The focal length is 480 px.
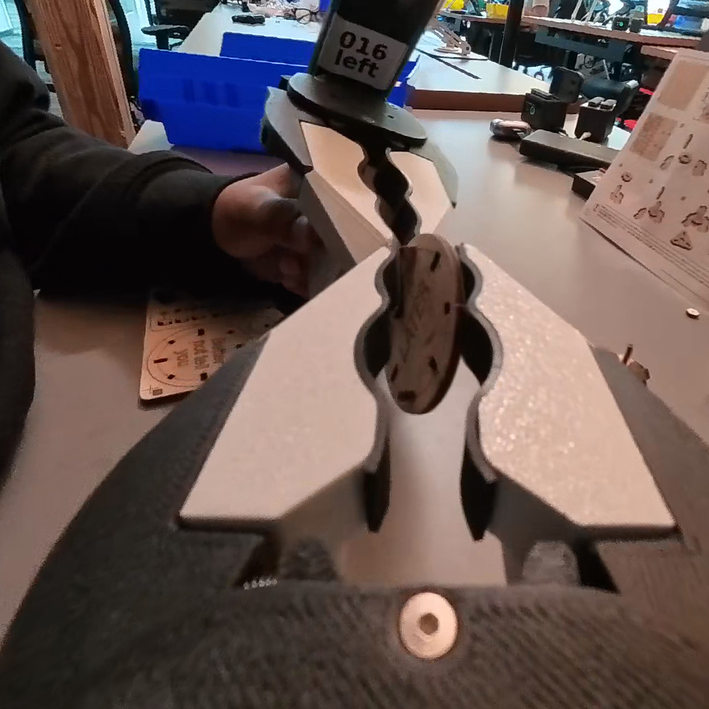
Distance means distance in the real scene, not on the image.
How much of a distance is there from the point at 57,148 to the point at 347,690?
0.38 m

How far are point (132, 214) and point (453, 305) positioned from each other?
25.7 cm

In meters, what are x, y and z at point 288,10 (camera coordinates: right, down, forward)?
(-0.244, -1.339, 1.779)

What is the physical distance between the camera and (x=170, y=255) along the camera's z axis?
315mm

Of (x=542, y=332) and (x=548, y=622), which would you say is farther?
(x=542, y=332)

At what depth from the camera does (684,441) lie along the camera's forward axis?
0.07 metres

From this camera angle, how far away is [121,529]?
0.07 metres

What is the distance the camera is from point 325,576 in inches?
2.46

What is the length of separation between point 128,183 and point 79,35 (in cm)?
175.7

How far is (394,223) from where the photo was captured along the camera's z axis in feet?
0.61

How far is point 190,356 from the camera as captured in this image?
284 mm

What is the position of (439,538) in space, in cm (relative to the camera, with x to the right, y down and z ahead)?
(3.6, 7.1, 20.1)

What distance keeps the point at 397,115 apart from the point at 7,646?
24.4cm

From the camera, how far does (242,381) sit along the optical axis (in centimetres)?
9.1

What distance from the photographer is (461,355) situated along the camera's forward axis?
0.11 m
